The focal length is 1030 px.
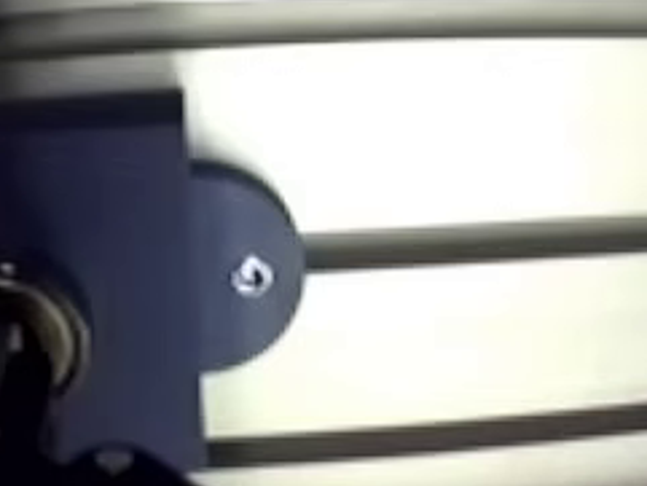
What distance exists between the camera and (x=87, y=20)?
197 millimetres

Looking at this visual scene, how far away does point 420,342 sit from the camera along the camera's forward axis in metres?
0.232

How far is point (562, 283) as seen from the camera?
231mm

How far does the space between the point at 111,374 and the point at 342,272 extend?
56 mm

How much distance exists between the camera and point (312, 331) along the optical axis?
22.7 centimetres

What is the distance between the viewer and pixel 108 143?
0.589 feet

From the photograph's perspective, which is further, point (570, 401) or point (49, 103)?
point (570, 401)

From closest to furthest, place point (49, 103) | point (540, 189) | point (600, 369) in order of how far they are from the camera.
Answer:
1. point (49, 103)
2. point (540, 189)
3. point (600, 369)

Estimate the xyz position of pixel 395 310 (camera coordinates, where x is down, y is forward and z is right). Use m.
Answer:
(0.015, 0.228, 0.016)

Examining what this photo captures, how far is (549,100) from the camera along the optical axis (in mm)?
214

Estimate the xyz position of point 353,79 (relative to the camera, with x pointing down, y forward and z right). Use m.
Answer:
(-0.033, 0.206, 0.006)

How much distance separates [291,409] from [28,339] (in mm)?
72

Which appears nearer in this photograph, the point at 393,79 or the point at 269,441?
the point at 393,79

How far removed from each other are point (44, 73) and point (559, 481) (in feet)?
0.525

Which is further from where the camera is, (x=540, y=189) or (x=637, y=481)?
(x=637, y=481)

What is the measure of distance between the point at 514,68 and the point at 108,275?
9.3 cm

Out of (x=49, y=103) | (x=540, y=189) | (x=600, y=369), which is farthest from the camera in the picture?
(x=600, y=369)

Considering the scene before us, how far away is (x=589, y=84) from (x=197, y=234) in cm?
8.9

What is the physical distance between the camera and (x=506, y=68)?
0.210m

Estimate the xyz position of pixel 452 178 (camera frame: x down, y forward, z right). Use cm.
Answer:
(-1.4, 21.7, 2.7)

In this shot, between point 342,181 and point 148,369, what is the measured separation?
2.19 inches

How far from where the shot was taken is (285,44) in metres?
0.202

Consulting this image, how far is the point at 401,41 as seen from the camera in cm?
20.5
